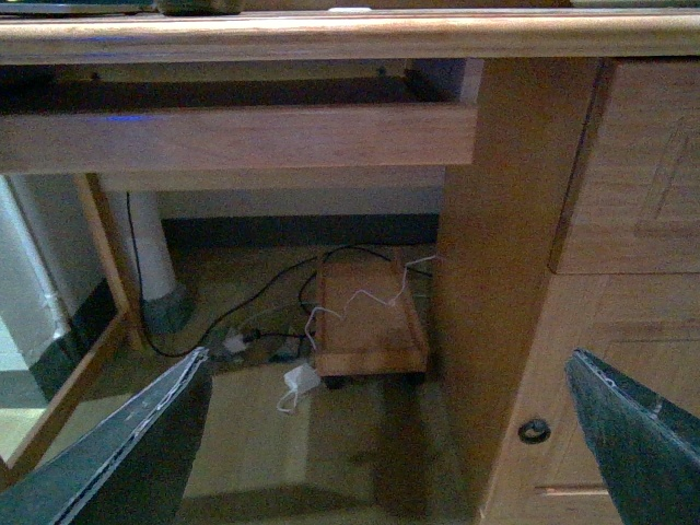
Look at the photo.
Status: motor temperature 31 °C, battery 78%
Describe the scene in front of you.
I'm looking at the space beneath a wooden desk, with a drawer or shelf under its top on the left and a cabinet on the right. On the floor underneath there is a low wooden tray or stand, along with black and white cables. The light is dim, and dark gripper fingers show at the lower left and right edges.

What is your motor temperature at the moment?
31 °C

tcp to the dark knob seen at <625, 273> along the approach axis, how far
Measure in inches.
11.8 inches

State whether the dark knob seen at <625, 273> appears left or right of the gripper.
right

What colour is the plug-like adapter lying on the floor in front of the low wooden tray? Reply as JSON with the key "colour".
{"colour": "white"}

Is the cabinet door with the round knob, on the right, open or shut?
Shut

